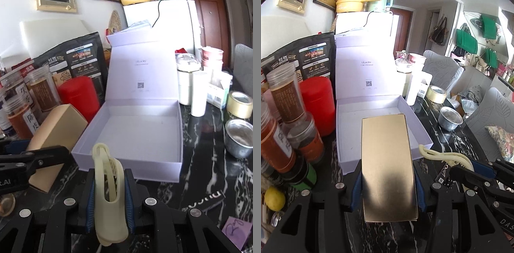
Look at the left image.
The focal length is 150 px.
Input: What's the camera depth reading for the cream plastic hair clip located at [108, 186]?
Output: 106 mm.
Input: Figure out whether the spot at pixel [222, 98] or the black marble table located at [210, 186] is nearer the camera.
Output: The black marble table located at [210, 186].
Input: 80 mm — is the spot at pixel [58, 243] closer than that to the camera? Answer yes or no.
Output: Yes.
